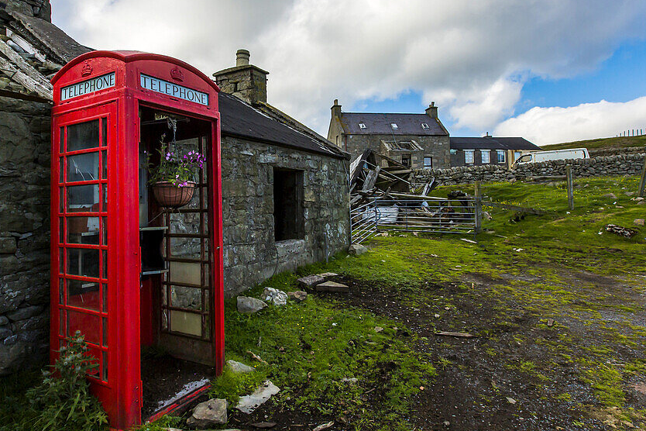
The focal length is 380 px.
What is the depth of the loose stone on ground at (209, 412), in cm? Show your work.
Opposite edges: (187, 419), (227, 419)
Actual span ≈ 34.7 cm
Apparent span = 227 - 187 = 40 px
Distance = focal length · actual span / apparent span = 380 · 34.7 / 40 = 329.7 cm
